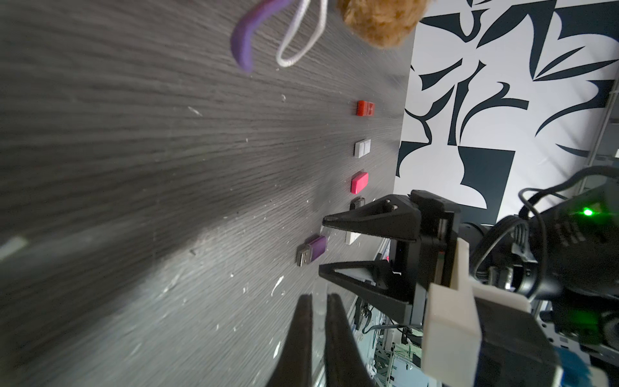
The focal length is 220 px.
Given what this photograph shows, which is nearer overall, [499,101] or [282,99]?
[282,99]

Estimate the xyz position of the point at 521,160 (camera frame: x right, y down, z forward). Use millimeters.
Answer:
(562, -66, 589)

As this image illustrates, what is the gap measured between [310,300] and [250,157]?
7.4 centimetres

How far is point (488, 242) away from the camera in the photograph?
0.179 meters

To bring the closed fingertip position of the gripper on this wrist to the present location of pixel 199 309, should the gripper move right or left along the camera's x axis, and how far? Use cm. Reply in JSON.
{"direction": "left", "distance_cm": 5.6}

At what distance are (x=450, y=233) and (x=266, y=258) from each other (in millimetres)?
139

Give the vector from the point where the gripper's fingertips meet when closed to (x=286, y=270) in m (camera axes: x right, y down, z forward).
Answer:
(-0.023, 0.012, 0.077)

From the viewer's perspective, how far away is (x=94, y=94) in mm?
61

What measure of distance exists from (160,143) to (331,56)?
0.153 metres

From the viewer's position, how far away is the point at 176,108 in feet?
0.264

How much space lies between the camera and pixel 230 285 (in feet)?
0.394

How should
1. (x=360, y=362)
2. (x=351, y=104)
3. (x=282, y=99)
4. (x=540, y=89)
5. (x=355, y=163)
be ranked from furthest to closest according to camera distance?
(x=540, y=89)
(x=355, y=163)
(x=351, y=104)
(x=282, y=99)
(x=360, y=362)

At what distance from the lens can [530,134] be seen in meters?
0.573

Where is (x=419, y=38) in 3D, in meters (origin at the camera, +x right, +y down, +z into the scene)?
(0.309, -0.414, 0.645)

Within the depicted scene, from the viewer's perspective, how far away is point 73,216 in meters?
0.061

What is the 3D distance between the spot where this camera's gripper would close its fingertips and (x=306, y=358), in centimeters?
3.4

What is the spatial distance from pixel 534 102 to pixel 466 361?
2.431ft

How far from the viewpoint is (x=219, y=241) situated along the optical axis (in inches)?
4.26

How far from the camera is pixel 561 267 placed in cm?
15.5

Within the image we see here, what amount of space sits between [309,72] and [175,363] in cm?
17.3

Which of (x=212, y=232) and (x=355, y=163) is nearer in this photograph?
(x=212, y=232)

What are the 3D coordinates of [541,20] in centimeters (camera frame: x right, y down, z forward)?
(55.1, -38.1, 52.5)

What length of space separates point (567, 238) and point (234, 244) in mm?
214

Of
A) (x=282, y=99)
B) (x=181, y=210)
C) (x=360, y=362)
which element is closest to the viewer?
(x=360, y=362)

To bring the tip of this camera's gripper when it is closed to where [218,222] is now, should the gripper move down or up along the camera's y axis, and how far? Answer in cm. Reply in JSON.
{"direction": "up", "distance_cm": 3.4}

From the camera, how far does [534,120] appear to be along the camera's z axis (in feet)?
1.849

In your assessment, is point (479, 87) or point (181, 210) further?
point (479, 87)
